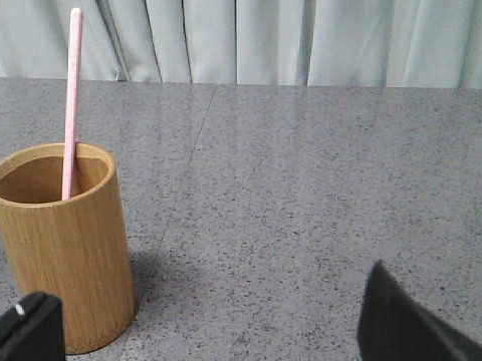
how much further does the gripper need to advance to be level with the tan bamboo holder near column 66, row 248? Roughly 17.4 centimeters.
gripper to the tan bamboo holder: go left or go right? Should be left.
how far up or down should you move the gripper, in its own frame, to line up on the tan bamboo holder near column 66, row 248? It's 7.0 centimeters down.
